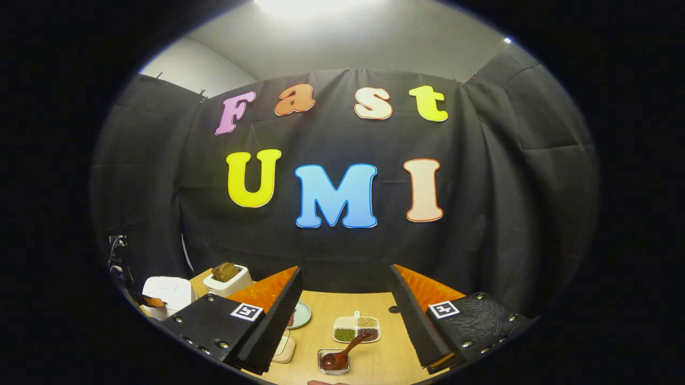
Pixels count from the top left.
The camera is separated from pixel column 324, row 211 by 67 cm.
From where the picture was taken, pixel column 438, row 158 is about 65 cm away.
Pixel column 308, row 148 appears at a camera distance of 70 cm.
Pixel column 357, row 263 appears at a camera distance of 65 cm.
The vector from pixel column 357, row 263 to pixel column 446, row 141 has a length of 73 cm.
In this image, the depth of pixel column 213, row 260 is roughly 68 cm.
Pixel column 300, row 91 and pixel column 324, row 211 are 72 cm apart.
